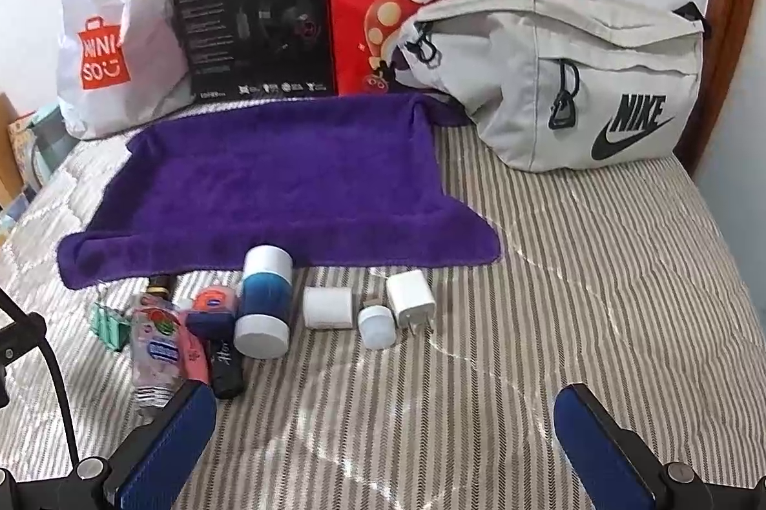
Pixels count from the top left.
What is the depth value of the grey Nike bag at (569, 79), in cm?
30.0

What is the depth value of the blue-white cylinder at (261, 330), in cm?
23.7

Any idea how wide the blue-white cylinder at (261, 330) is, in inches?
1.3

